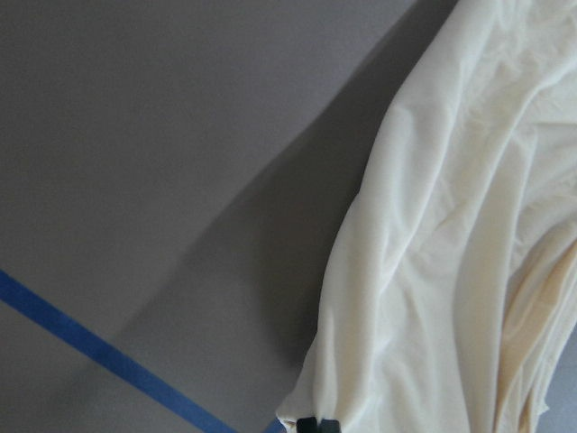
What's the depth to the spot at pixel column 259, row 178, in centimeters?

21.2 centimeters

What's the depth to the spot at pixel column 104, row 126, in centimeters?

17.7 centimeters

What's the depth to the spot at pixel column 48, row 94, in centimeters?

16.7 centimeters

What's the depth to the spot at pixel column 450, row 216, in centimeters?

25.1 centimeters

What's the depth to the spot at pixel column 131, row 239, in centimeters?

19.1 centimeters

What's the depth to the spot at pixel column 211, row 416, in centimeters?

22.8 centimeters

